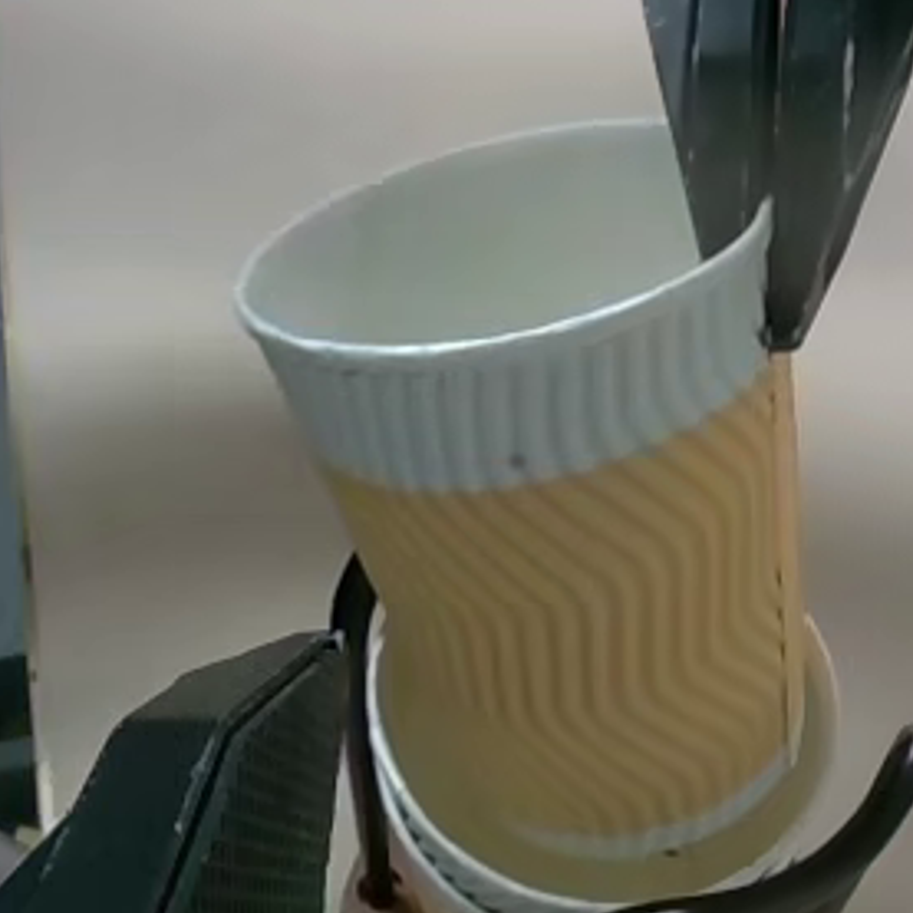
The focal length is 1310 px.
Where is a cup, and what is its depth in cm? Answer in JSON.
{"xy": [542, 400], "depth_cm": 13.8}
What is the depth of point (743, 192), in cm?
14.2
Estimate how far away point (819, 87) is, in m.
0.138
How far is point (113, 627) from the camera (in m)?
0.325
